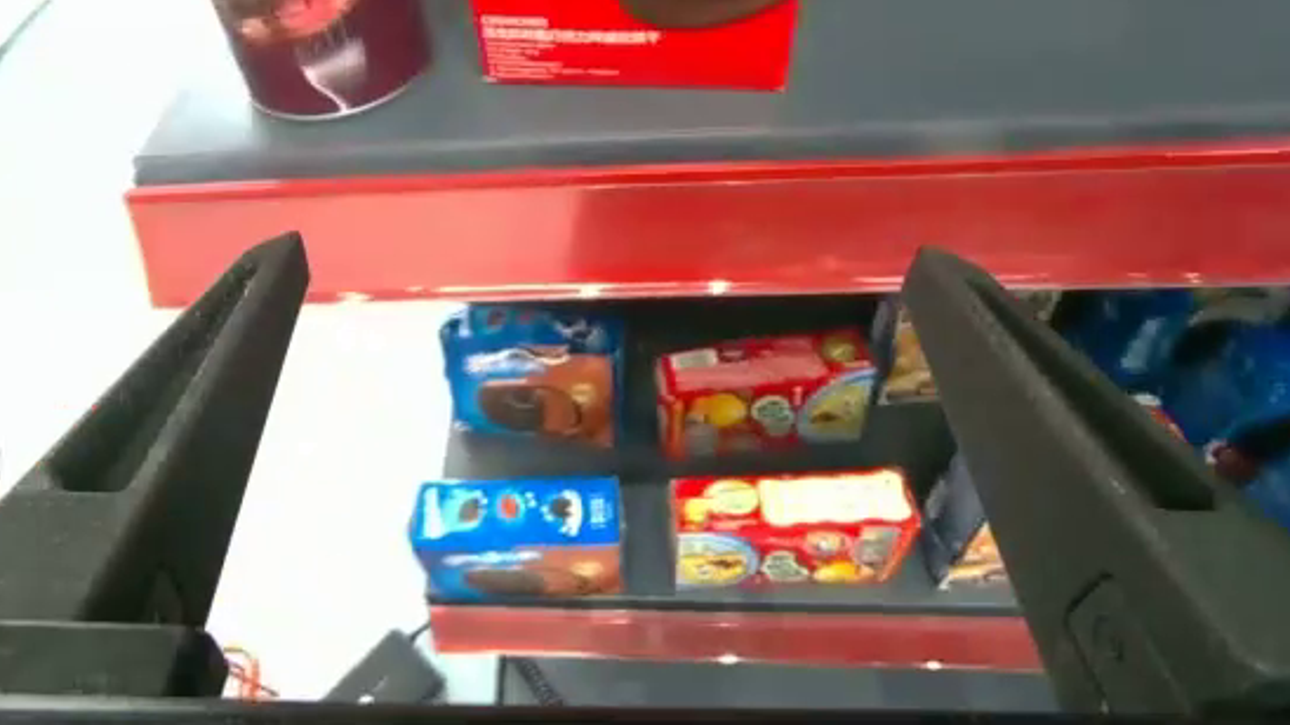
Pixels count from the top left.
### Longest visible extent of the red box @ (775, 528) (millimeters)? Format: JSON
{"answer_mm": 141}

